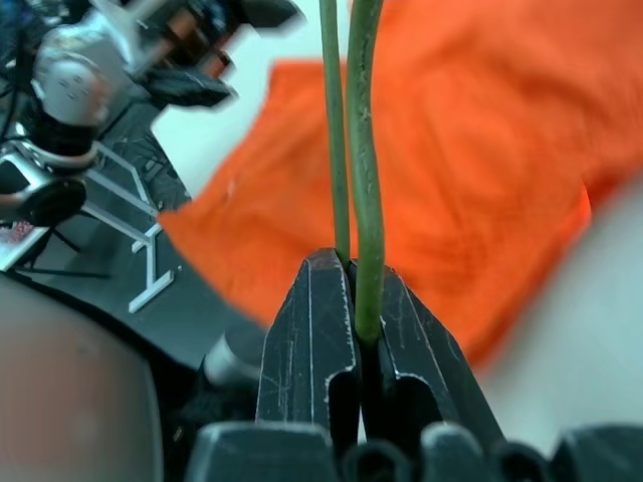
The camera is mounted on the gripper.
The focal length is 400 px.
Input: In terms of distance to the camera, which is greater: the surface at column 37, row 177 or the surface at column 18, row 88?
Output: the surface at column 37, row 177
Input: How far away does the surface at column 410, row 190 sit from the point where this was shot in inches?
Output: 10.2 in
Input: Camera distance of the surface at column 88, row 168 in inches?
Output: 16.1 in
Input: From this vantage point, how far off is the surface at column 441, row 138 in inches?
Output: 10.4 in
Input: which of the surface at column 532, row 200 and the surface at column 69, row 23 does the camera see from farther away
Output: the surface at column 69, row 23
Input: Taking depth into account, what's the distance between the surface at column 18, row 88 and the surface at column 69, row 23 in inches?
Output: 2.7 in
